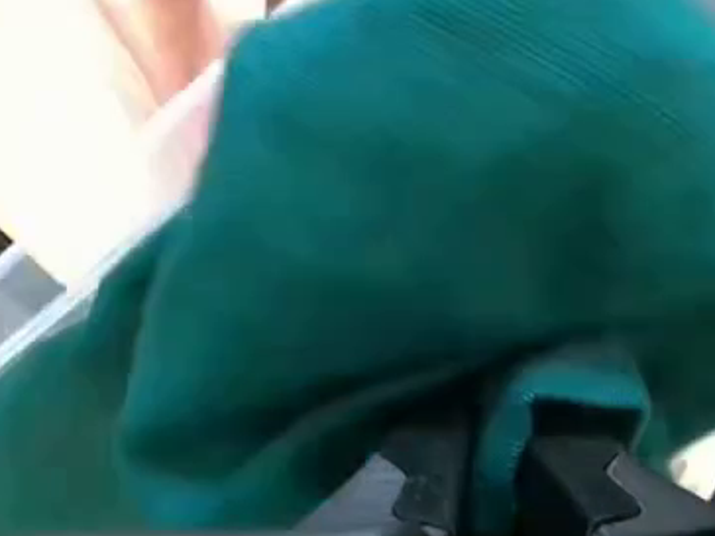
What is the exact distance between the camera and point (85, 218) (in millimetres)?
272

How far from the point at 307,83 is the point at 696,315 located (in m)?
0.062

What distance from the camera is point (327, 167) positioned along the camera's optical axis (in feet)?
0.266

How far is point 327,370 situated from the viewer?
3.68 inches

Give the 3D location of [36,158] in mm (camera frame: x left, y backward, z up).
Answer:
(125, -263, 43)

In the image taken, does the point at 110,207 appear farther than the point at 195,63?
Yes

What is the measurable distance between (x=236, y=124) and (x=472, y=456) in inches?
2.05

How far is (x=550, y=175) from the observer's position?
0.256ft

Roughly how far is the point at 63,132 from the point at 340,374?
20.8cm

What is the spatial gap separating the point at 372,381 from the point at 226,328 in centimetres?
2.2

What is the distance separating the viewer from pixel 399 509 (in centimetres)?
6.0

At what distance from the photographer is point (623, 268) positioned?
0.083 m

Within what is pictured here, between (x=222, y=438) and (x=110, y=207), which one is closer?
(x=222, y=438)

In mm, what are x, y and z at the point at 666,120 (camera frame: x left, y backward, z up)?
(-37, -73, 18)

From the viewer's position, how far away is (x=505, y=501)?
0.078 meters

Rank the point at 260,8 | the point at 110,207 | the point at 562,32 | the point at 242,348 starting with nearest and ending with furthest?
the point at 562,32 → the point at 242,348 → the point at 260,8 → the point at 110,207

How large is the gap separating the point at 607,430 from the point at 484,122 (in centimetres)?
4.2

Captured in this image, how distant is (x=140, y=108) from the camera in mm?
249

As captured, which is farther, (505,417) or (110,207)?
(110,207)

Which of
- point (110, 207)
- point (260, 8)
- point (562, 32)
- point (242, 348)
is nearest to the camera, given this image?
point (562, 32)

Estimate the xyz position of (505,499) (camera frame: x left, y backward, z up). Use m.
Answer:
(-0.019, -0.078, -0.029)

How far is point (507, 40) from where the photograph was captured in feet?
0.236
